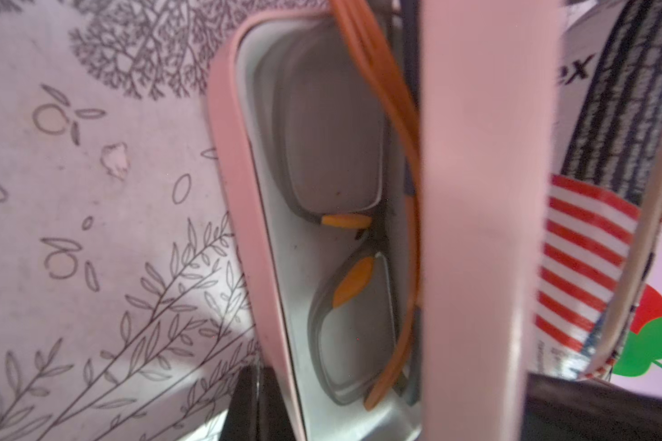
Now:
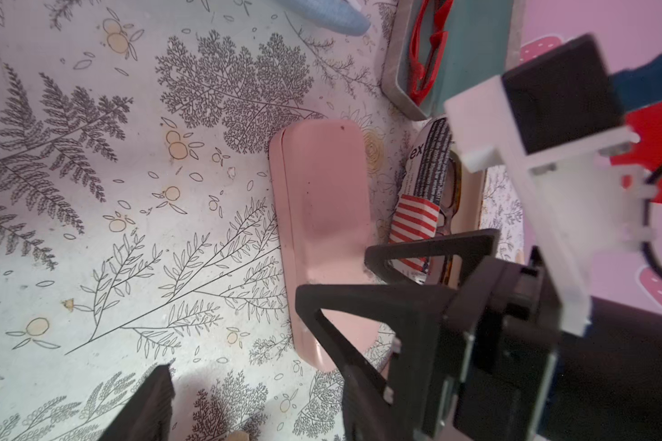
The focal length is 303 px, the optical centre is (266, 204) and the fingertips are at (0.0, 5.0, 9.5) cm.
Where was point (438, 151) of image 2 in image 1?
[645, 69]
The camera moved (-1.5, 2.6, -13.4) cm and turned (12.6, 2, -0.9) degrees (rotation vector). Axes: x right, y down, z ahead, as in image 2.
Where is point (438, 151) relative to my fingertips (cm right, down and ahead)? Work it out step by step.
In image 1: (645, 69)
Lens distortion: small
Corrected for the turn = (645, 69) rotated by (-12.6, -2, 0.9) degrees = (598, 152)
Parallax in x = 598 - 438 = 160 px
Pixels from centre = 598 - 266 = 332 px
Depth = (focal length · move right - pixels from centre · move ahead) / parallax = (303 · (-1.5) - 332 · (-13.4)) / 160 = (-454.5 - (-4448.8)) / 160 = 3994.3 / 160 = 25.0 cm
Right of the camera ≈ 14.2 cm
Down from the camera ≈ -4.1 cm
Offset = (right, down, depth) - fingertips = (14.2, -4.1, 25.0) - (0.0, 5.0, 9.5) = (14.2, -9.1, 15.5) cm
Between the fingers? no
